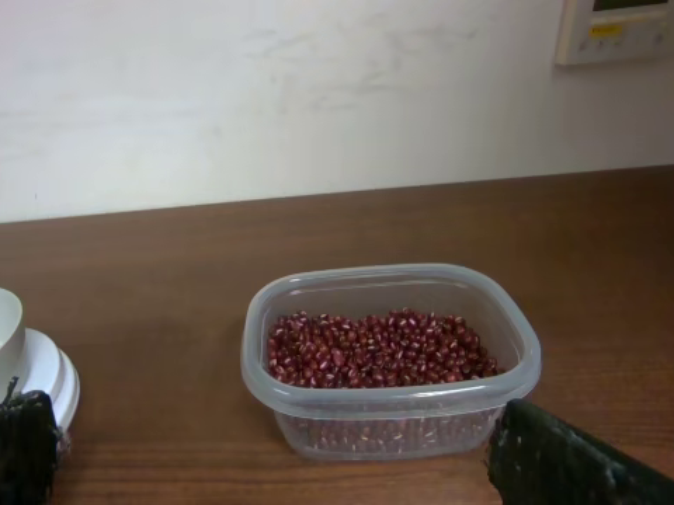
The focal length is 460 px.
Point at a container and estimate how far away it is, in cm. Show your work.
Pixel: (386, 422)
Opposite edges: (242, 369), (539, 355)
Size in the image = √((539 − 242)² + (369 − 355)²) = 297 px
Physical size ≈ 15.4 cm
Depth = focal length × physical size / size in the image = 460 × 15.4 / 297 = 23.9 cm
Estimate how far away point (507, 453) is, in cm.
9.0
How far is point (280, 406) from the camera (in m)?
0.226
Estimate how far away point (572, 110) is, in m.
0.574
